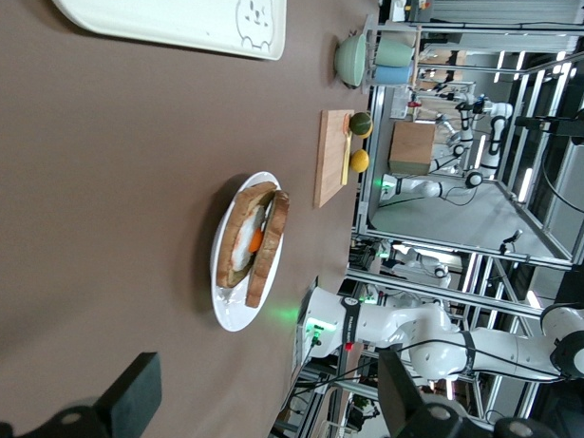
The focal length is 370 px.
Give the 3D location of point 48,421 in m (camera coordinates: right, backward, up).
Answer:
(-0.069, -0.103, -0.057)

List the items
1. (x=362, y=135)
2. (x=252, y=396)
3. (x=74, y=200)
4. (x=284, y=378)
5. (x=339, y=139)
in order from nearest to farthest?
(x=74, y=200)
(x=252, y=396)
(x=284, y=378)
(x=339, y=139)
(x=362, y=135)

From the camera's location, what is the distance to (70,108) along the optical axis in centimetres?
24.7

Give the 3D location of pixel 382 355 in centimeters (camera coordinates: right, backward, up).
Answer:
(3.5, -14.2, -5.3)

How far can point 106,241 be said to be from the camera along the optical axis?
0.973 ft

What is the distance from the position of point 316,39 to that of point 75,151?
1.967 feet

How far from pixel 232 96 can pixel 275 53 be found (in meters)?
0.14

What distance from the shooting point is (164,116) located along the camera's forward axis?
0.34m

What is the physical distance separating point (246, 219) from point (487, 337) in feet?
2.51

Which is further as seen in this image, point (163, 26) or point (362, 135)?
point (362, 135)

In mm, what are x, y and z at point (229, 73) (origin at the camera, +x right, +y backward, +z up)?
(-74, -436, 173)

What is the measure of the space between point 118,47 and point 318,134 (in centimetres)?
62.0

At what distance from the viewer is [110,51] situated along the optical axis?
0.27 m

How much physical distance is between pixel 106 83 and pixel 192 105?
11.1 centimetres

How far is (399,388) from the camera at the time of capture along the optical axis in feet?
0.39

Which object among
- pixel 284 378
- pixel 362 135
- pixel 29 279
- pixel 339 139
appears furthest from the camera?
pixel 362 135

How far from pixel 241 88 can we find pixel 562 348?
2.892 ft

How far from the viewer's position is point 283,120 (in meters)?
0.63

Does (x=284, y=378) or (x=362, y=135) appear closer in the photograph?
(x=284, y=378)

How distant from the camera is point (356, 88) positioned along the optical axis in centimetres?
122.8

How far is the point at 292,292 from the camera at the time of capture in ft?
2.89

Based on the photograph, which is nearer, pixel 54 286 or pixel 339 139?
pixel 54 286

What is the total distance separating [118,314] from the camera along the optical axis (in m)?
0.32
